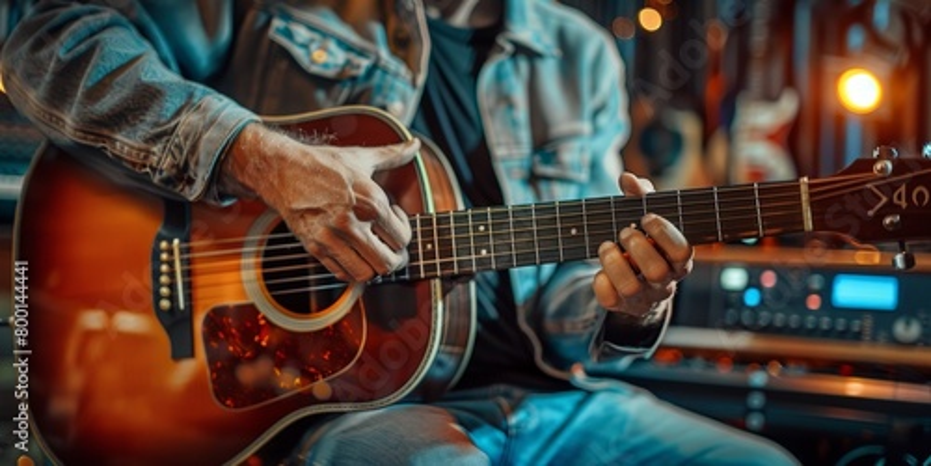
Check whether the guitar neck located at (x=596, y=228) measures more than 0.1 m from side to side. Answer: no
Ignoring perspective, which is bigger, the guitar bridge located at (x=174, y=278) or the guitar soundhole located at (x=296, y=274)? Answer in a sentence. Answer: Out of the guitar bridge located at (x=174, y=278) and the guitar soundhole located at (x=296, y=274), the one that is bigger in person is the guitar bridge.
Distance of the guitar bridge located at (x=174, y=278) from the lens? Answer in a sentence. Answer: The estimated depth of the guitar bridge located at (x=174, y=278) from the camera is 1.7 m.
